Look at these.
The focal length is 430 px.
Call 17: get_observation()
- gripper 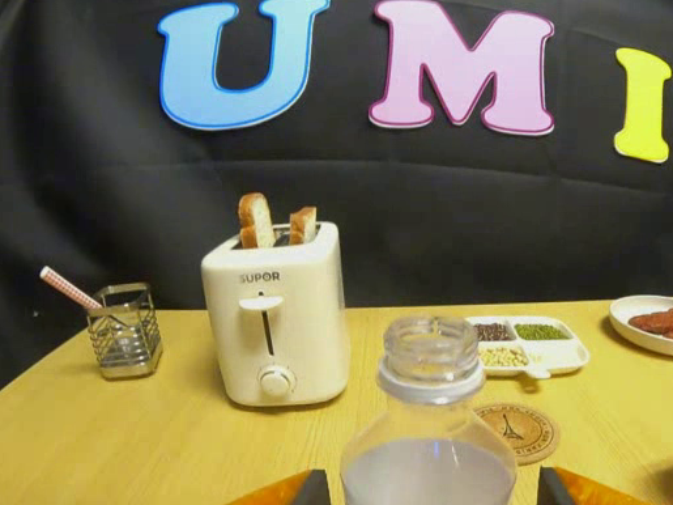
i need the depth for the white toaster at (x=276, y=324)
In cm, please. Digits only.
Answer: 35.8
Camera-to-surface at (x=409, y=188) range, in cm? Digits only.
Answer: 71.6
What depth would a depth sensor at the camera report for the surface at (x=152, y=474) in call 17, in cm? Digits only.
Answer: 27.4
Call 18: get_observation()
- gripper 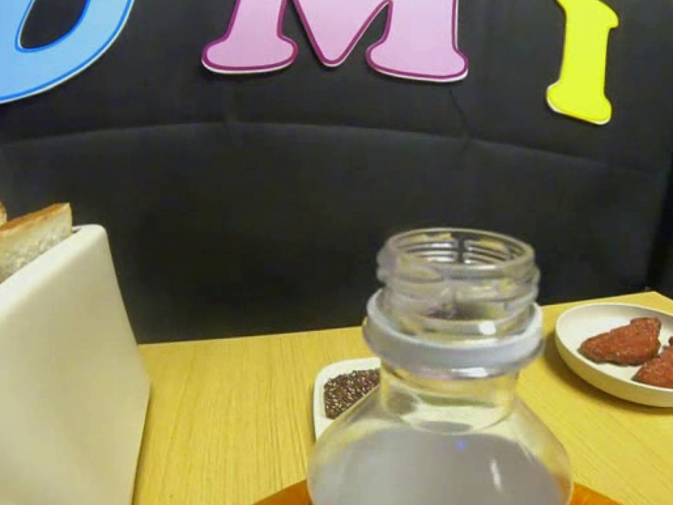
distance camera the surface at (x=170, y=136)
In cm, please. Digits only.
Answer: 44.8
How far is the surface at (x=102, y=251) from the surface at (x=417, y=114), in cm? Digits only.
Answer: 41.2
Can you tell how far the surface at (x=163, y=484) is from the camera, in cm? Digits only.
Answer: 21.9
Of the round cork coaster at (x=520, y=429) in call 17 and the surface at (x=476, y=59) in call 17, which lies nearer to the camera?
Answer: round cork coaster at (x=520, y=429) in call 17
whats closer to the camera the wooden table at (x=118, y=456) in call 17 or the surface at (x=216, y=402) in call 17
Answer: wooden table at (x=118, y=456) in call 17
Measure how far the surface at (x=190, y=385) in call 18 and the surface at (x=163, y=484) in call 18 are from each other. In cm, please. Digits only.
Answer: 13.2
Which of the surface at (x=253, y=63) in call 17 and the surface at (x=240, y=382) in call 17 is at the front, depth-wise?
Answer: surface at (x=240, y=382) in call 17
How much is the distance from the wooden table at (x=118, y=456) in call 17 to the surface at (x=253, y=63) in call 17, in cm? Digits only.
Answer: 66.9
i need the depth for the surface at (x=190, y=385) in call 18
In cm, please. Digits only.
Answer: 34.7
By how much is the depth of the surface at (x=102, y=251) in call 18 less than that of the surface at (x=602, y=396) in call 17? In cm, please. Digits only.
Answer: 6.6
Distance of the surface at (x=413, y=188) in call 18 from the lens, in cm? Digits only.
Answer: 54.5
